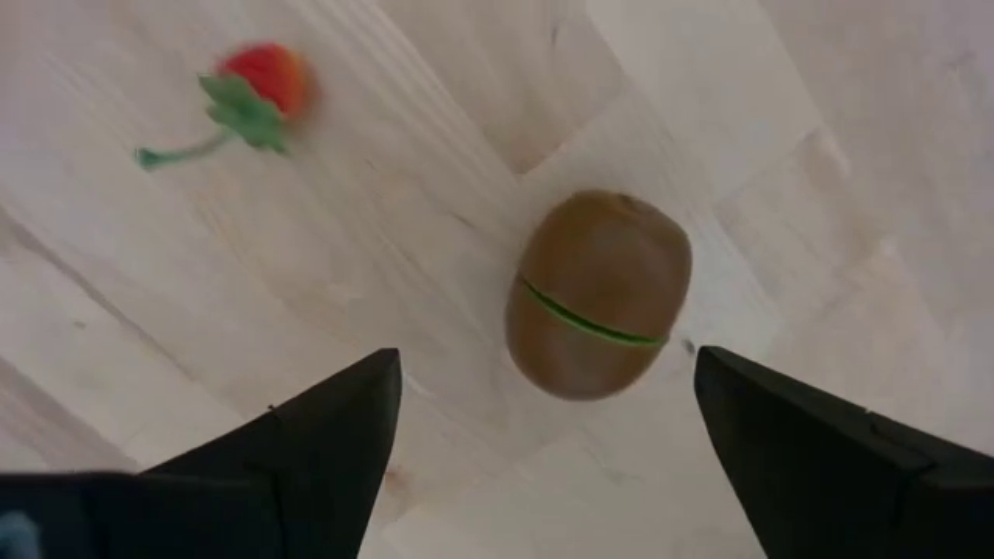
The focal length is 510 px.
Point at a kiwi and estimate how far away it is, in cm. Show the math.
Pixel: (598, 292)
Edge pixels: (553, 393), (637, 199)
Apparent size = √((637 - 553)² + (393 - 199)²) = 211 px
Actual size ≈ 7.0 cm
Distance = focal length · actual size / apparent size = 510 · 7.0 / 211 = 16.9 cm
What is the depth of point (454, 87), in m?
0.170
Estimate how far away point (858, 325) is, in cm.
21.0
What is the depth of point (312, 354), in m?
0.200
